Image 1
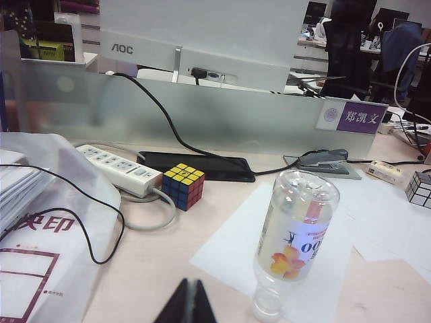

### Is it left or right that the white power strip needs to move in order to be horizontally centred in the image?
right

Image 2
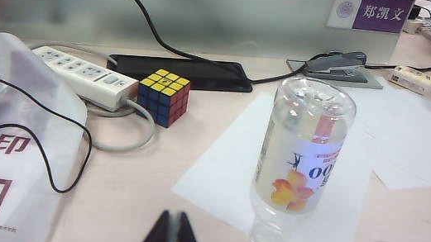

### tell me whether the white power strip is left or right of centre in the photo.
left

